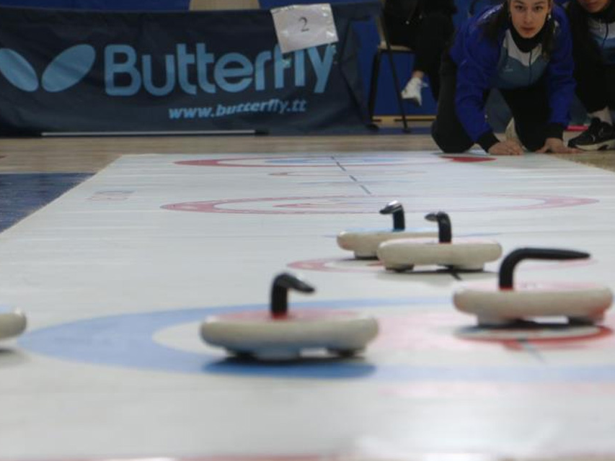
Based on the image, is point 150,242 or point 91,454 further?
point 150,242

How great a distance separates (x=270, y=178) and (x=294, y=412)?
7.53 meters

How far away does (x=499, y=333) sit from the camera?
3490mm

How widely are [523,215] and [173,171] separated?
4.23m

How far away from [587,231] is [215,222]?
103cm

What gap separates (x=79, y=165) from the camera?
12342mm

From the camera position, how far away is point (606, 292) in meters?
3.50

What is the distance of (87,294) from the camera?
4332 millimetres

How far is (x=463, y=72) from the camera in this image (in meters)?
12.7

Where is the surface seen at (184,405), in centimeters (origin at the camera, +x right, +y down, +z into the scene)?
(-12, 16, 275)

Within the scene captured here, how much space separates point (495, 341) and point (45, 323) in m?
0.68

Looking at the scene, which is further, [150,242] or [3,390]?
[150,242]

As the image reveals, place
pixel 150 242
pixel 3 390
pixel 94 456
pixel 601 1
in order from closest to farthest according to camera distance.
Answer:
pixel 94 456 < pixel 3 390 < pixel 150 242 < pixel 601 1

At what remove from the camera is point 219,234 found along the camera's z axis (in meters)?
6.25

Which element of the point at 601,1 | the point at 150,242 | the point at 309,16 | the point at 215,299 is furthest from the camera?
the point at 309,16

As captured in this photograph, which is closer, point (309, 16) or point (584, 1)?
point (584, 1)

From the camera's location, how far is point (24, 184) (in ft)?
32.5

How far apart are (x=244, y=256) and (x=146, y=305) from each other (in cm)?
127

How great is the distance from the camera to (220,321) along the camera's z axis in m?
3.08

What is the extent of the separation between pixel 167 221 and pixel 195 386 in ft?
13.2

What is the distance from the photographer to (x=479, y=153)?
1355 cm

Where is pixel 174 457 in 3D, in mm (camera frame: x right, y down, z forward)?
(-107, 183, 2342)

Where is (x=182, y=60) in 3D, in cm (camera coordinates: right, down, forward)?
(-82, -113, 1925)
